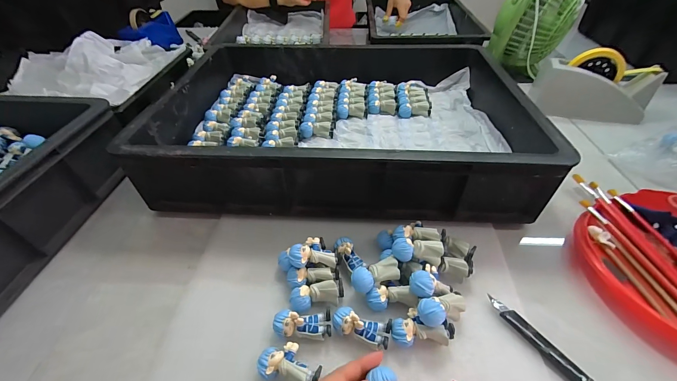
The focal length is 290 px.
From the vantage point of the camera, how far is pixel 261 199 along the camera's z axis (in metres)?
0.425

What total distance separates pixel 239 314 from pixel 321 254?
0.118m

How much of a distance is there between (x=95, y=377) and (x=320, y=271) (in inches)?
9.99

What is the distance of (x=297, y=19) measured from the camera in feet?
3.295

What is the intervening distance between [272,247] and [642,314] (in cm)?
43.7

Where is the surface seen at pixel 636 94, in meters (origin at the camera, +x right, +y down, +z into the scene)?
(0.609, -0.197, 0.595)

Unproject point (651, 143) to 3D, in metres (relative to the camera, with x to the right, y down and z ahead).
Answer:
(0.590, -0.088, 0.548)

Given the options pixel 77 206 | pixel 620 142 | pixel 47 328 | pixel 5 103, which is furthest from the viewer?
pixel 620 142

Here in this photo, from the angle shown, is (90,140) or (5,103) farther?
(5,103)

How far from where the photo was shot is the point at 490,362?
305mm

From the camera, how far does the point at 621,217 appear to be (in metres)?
0.416

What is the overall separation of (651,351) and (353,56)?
25.64 inches

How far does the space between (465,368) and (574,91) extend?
63.1cm

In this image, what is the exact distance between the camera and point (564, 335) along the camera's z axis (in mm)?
327

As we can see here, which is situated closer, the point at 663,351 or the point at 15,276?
the point at 663,351

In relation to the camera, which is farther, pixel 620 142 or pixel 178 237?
pixel 620 142

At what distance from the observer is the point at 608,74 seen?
0.600 m

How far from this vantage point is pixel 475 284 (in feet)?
1.191

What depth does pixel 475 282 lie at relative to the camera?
0.365 meters

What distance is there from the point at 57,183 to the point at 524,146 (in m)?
0.659

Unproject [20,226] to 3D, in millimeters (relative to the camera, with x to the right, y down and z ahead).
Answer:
(-387, 43, 354)

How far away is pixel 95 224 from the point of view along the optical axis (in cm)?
44.1

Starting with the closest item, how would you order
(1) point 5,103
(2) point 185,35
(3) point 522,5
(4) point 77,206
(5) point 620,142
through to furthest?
(4) point 77,206 < (1) point 5,103 < (5) point 620,142 < (3) point 522,5 < (2) point 185,35
